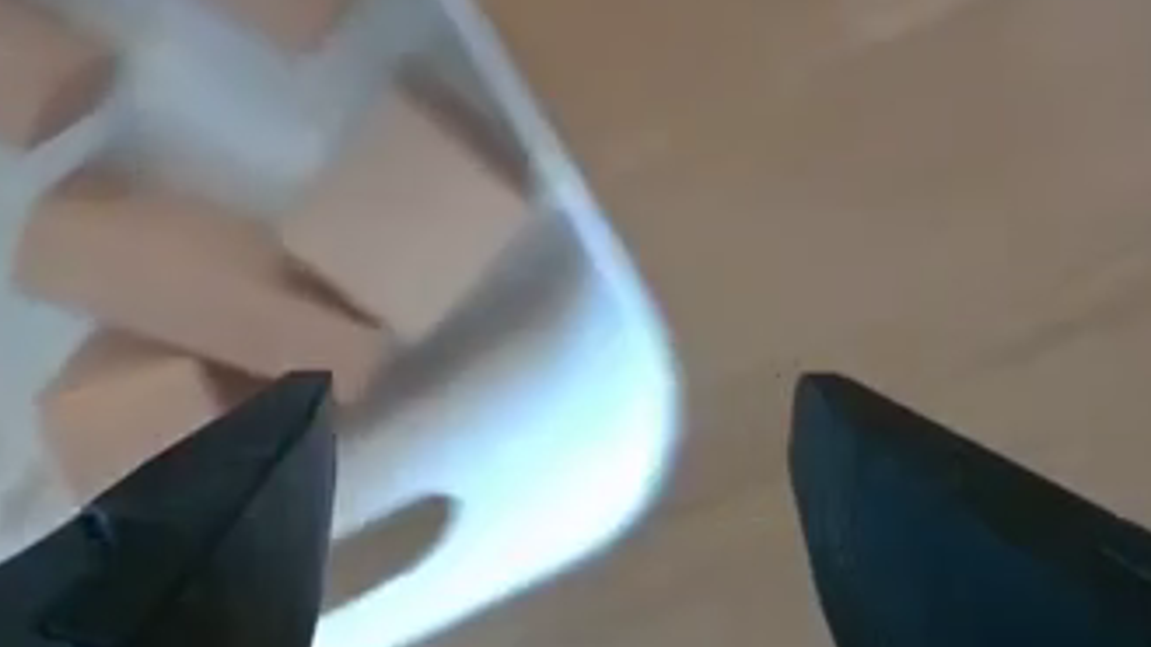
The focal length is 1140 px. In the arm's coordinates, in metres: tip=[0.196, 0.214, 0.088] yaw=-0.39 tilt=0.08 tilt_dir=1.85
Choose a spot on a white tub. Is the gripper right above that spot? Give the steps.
White tub: pixel (526, 225)
Going straight down, the gripper lands at: (566, 184)
Offset right in the picture ≈ -0.006 m
Offset up in the picture ≈ -0.008 m
Picture right, in the arm's axes = (cos(yaw), sin(yaw)) = (cos(-0.39), sin(-0.39)) = (0.925, -0.380)
Picture up, in the arm's axes = (-sin(yaw), cos(yaw)) = (0.380, 0.925)
Move = offset right * picture right + offset up * picture up = -0.006 * (0.925, -0.380) + (-0.008) * (0.380, 0.925) = (-0.009, -0.005) m
Goal = tip + move = (0.196, 0.214) + (-0.009, -0.005) = (0.187, 0.209) m
Length of the move = sqrt((-0.009)^2 + (-0.005)^2) = 0.010 m
Lined up (within 0.02 m)? 0.010 < 0.02, so yes
